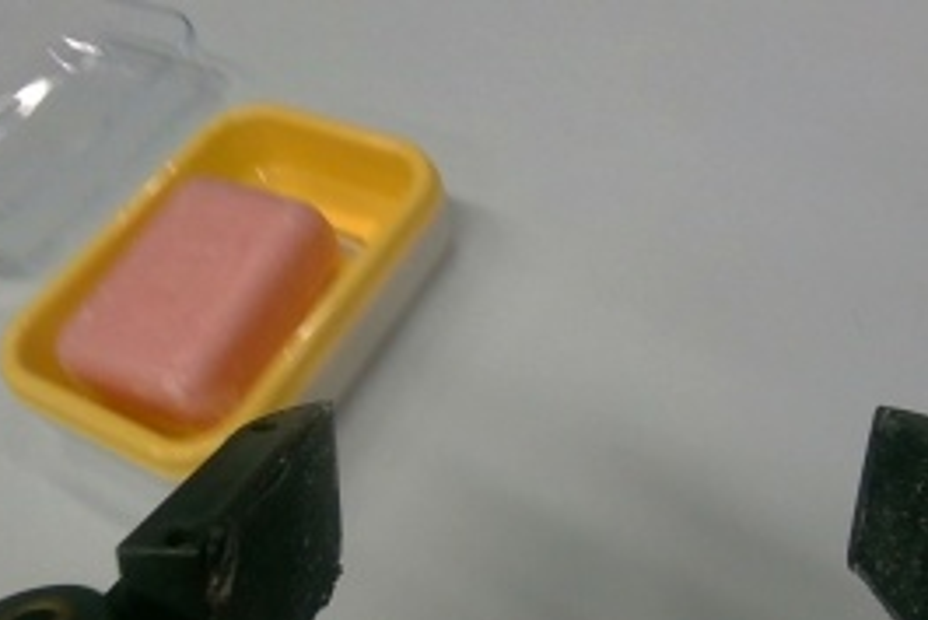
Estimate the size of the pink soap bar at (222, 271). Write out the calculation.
Physical size ≈ 7.9 cm
Opposite edges: (116, 406), (282, 198)
Apparent size = √((282 - 116)² + (406 - 198)²) = 266 px
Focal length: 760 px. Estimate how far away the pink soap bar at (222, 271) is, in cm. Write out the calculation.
Depth = focal length × physical size / apparent size = 760 × 7.9 / 266 = 22.6 cm
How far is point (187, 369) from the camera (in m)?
0.20
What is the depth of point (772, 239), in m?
0.26
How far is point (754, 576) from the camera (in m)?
0.20
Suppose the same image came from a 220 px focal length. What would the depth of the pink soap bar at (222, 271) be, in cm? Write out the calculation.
Depth = focal length × physical size / apparent size = 220 × 7.9 / 266 = 6.5 cm
